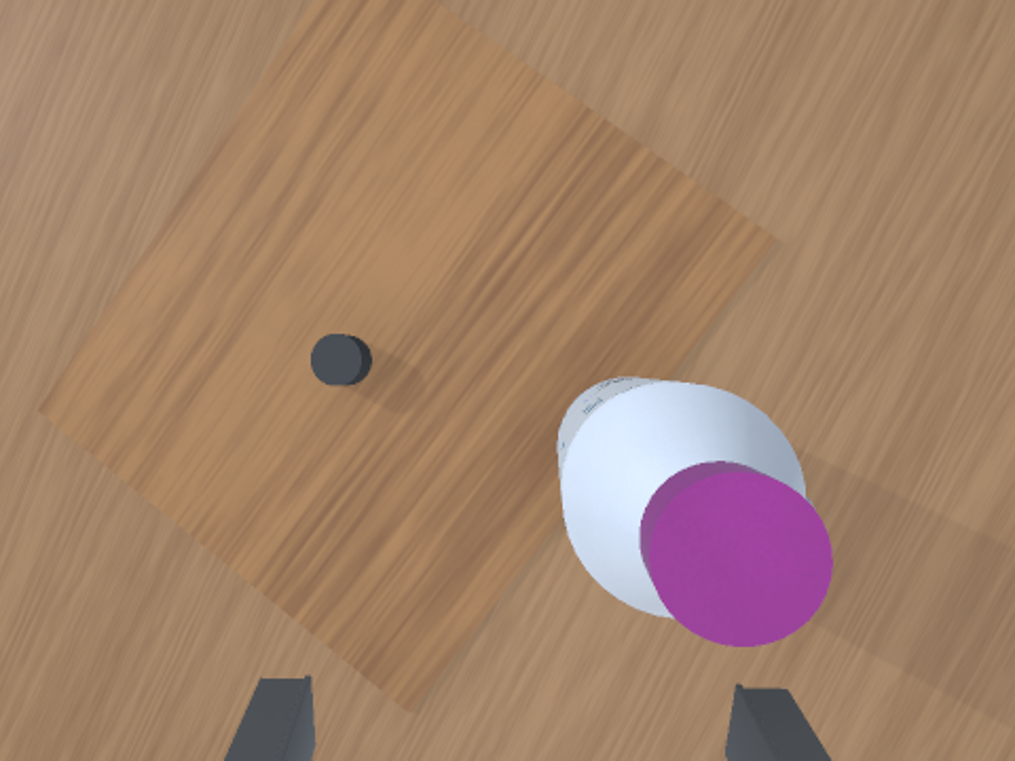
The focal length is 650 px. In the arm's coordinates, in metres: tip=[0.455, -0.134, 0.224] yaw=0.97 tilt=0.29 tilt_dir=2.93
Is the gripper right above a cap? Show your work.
Cap: at (341, 360)
Where the gripper would land: (536, 525)
Offset right in the picture ~ -0.081 m
Offset up in the picture ~ 0.068 m
Picture right, in the arm's axes = (cos(yaw), sin(yaw)) = (cos(0.97), sin(0.97)) = (0.565, 0.825)
Picture up, in the arm's axes = (-sin(yaw), cos(yaw)) = (-0.825, 0.565)
Move = offset right * picture right + offset up * picture up = -0.081 * (0.565, 0.825) + 0.068 * (-0.825, 0.565) = (-0.102, -0.028) m
Goal = tip + move = (0.455, -0.134) + (-0.102, -0.028) = (0.353, -0.162) m
Distance to move = sqrt((-0.102)**2 + (-0.028)**2) = 0.106 m
Lined up (within 0.02 m)? 0.106 >= 0.02, so no
